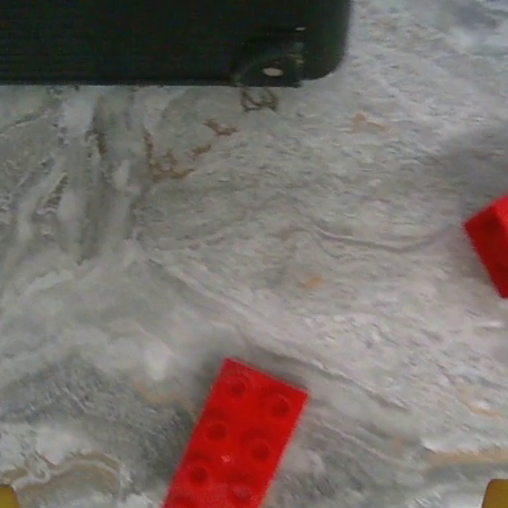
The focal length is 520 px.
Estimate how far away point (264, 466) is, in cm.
17.5
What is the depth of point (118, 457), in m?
0.204
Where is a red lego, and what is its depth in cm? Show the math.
Location: (243, 432)
Opposite edges: (190, 441), (272, 477)
Apparent span = sqrt((272 - 190)^2 + (477 - 441)^2) = 90 px
Real span ≈ 3.1 cm
Depth = focal length * real span / apparent span = 520 * 3.1 / 90 = 17.9 cm
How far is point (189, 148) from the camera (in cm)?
20.4
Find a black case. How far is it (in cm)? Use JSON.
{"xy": [243, 42], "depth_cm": 16.1}
